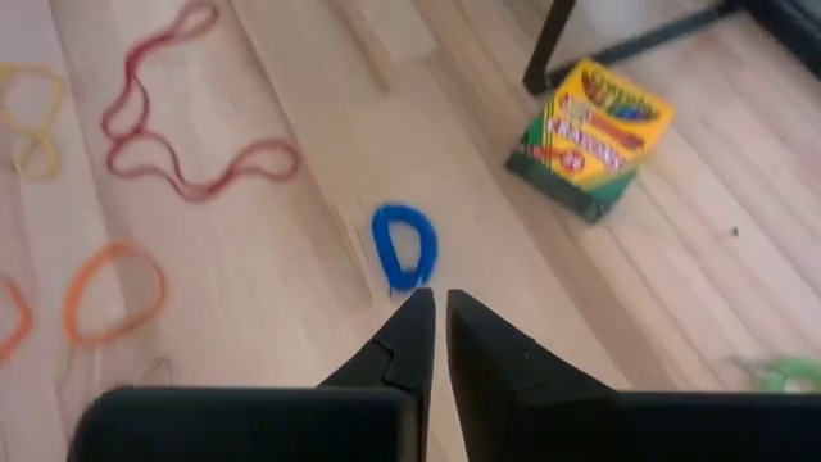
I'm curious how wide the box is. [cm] About 7.0 cm.
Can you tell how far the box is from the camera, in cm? About 27.0 cm.
